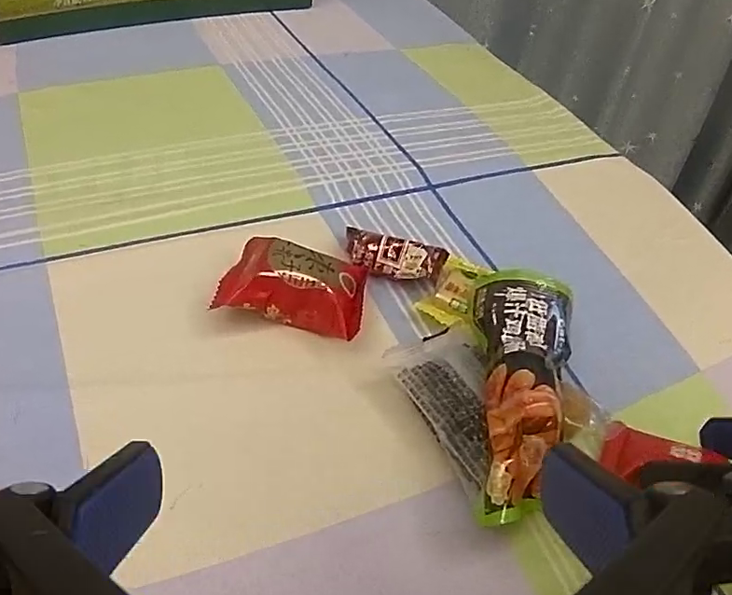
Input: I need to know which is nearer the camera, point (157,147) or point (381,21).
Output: Point (157,147).
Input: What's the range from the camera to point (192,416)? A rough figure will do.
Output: 28 cm.
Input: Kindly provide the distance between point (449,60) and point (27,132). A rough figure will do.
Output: 33 cm.
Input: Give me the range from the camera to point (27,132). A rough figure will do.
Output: 39 cm.
